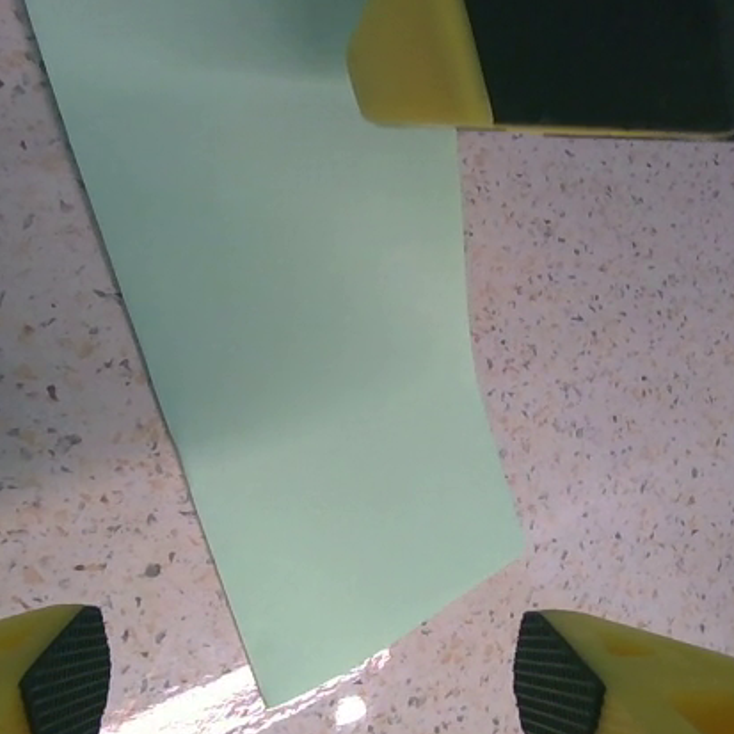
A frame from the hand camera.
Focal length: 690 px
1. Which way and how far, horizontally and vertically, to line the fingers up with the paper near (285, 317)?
left 0.3 inches; up 0.2 inches
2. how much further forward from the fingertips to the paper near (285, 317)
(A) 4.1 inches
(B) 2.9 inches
(A) 4.1 inches
